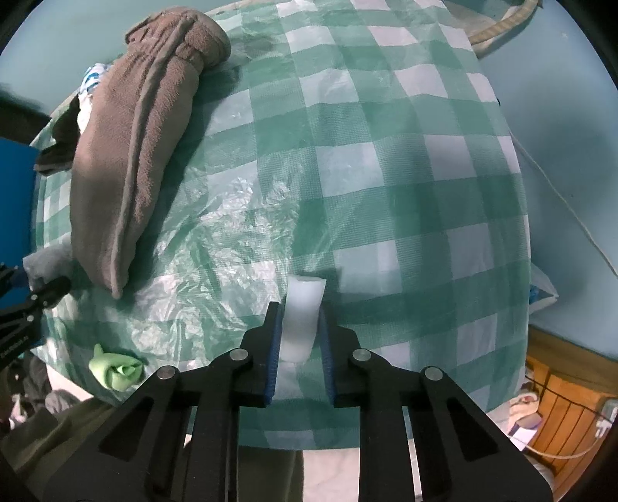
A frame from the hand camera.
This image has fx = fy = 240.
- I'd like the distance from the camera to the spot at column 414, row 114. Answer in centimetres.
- 12.2 cm
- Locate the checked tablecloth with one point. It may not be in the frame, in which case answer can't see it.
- column 405, row 162
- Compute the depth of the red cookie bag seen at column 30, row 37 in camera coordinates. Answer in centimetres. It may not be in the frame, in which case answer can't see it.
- can't see it
